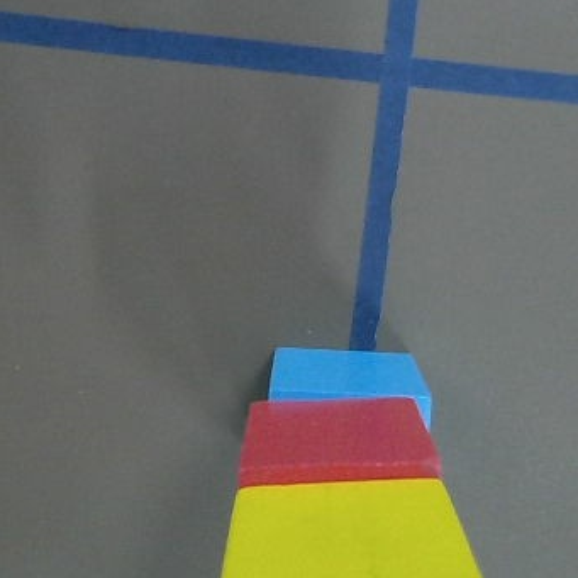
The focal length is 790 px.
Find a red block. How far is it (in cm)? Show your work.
Pixel: (346, 439)
Endpoints: (244, 444), (429, 435)
Span in the image = √((429 − 244)² + (444 − 435)²) = 185 px
Real span ≈ 4.7 cm
Depth = focal length × real span / span in the image = 790 × 4.7 / 185 = 20.1 cm
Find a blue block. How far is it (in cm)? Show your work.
Pixel: (309, 373)
Endpoints: (274, 365), (429, 392)
Span in the image = √((429 − 274)² + (392 − 365)²) = 157 px
Real span ≈ 5.3 cm
Depth = focal length × real span / span in the image = 790 × 5.3 / 157 = 26.7 cm
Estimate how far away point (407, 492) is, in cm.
17.6
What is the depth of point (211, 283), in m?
0.270
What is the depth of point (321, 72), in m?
0.266
